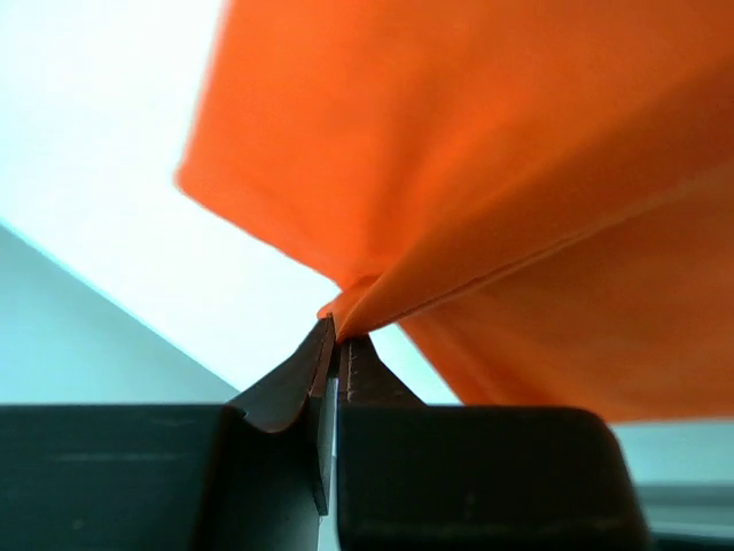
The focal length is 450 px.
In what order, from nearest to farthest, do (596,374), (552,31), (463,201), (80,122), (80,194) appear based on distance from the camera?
(552,31)
(463,201)
(596,374)
(80,122)
(80,194)

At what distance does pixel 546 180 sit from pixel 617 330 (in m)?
0.057

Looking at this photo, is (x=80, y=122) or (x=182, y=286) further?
(x=182, y=286)

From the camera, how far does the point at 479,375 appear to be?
174mm

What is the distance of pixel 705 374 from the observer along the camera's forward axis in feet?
0.447

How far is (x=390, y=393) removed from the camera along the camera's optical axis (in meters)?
0.086

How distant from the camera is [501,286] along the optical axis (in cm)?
14.4

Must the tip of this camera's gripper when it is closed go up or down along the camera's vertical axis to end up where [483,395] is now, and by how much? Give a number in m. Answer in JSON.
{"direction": "down", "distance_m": 0.029}

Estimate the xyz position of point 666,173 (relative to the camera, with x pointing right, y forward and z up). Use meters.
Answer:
(0.071, 0.102, 0.024)

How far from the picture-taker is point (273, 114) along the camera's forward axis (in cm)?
13.9

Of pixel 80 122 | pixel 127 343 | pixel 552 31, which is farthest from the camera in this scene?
pixel 127 343

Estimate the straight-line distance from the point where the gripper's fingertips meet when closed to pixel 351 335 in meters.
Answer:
0.026

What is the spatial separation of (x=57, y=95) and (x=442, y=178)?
0.156 m

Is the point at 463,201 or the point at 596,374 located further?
the point at 596,374

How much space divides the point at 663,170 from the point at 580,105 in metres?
0.024

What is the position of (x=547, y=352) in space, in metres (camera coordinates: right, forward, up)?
(0.066, 0.157, -0.026)

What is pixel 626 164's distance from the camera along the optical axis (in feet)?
0.342

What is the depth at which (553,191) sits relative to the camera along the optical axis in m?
0.115

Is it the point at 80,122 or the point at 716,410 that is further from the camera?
the point at 80,122

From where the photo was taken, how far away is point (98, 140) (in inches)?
7.31

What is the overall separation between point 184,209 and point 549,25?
0.511 ft

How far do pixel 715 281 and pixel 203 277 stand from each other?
20.9 centimetres

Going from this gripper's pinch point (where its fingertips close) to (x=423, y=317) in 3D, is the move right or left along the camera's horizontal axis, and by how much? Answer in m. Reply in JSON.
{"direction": "right", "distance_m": 0.029}

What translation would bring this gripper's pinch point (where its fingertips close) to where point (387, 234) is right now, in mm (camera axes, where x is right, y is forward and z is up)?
(15, 1, 32)

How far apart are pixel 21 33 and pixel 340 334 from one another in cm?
15.7

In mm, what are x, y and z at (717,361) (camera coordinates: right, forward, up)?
(106, 131, -24)

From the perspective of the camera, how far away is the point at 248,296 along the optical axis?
0.228 m
